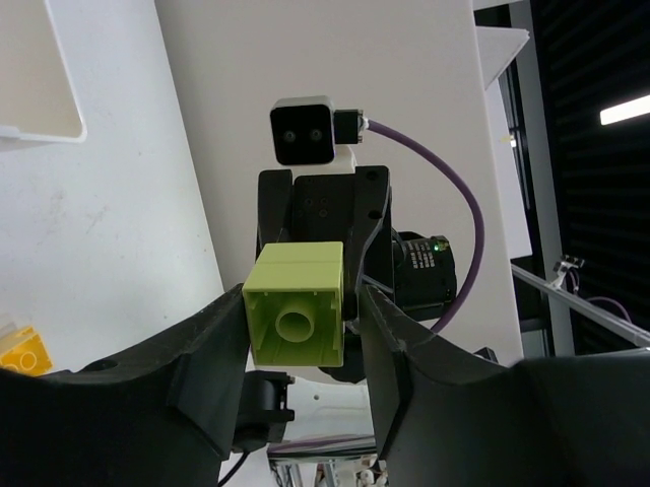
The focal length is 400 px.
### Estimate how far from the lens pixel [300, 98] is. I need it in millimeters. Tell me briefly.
Measured from the camera, pixel [300, 98] is 267 millimeters away.

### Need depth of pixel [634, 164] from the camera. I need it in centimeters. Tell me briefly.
From where the picture was taken, pixel [634, 164] is about 306.4 centimeters away.

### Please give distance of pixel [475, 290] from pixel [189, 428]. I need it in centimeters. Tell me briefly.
As the crow flies, pixel [475, 290] to pixel [189, 428] is 76.3 centimeters.

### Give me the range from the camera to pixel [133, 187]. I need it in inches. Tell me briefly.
Pixel [133, 187] is at a depth of 20.0 inches.

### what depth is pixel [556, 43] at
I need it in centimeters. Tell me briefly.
Relative to the camera, pixel [556, 43] sits at a depth of 356.4 centimeters.

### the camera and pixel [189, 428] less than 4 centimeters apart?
No.

